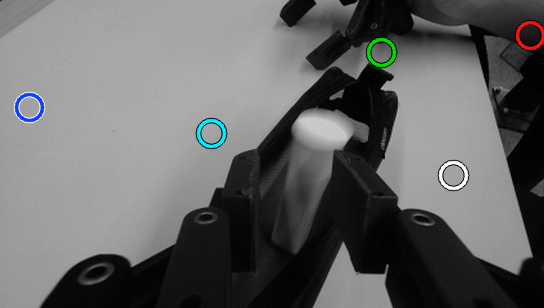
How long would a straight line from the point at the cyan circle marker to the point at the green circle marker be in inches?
~8.6 in
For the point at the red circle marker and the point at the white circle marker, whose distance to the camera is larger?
the point at the red circle marker
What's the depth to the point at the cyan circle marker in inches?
~9.5 in
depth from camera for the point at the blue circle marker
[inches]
~9.7 in
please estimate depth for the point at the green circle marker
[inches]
~12.5 in
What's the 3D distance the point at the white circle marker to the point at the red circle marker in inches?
~8.6 in
